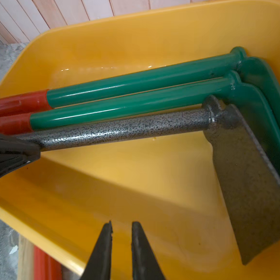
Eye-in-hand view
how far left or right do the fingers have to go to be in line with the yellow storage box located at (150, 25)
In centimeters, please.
right by 3.4 cm

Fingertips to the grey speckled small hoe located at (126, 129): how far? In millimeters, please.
roughly 84 mm

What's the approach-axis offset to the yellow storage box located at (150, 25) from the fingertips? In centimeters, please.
roughly 18.5 cm

